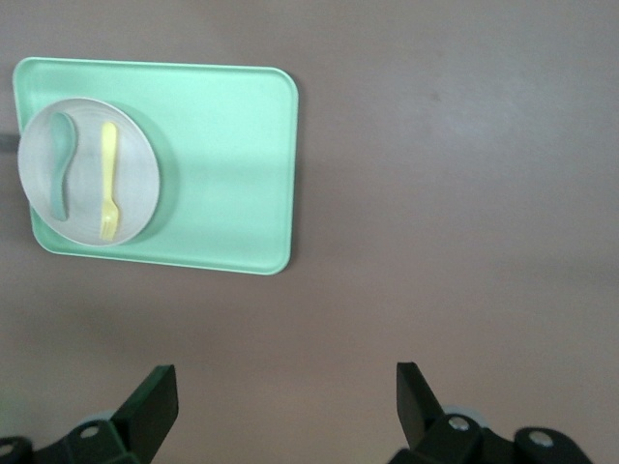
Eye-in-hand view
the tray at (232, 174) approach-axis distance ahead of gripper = 0.34 meters
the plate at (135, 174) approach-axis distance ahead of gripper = 0.36 meters
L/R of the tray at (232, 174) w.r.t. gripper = left
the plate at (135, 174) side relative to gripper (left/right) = left
